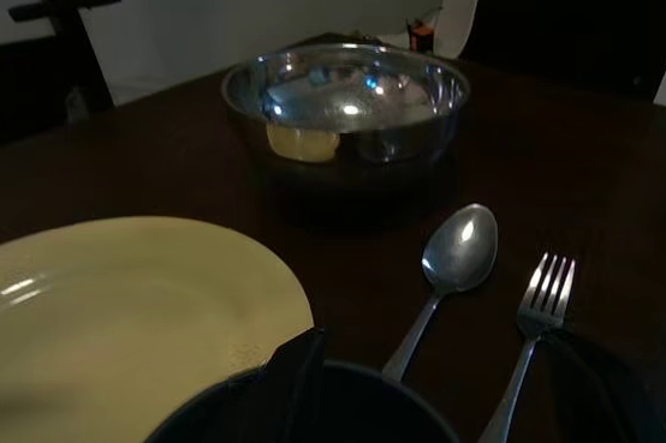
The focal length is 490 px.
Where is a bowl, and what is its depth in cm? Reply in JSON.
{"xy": [343, 118], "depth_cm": 35.4}
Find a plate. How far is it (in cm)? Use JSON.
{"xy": [126, 316], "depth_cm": 24.7}
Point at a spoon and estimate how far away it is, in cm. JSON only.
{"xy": [461, 251], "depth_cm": 25.8}
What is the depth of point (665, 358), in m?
0.23
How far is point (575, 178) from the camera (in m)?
0.36
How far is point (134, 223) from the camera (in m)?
0.28
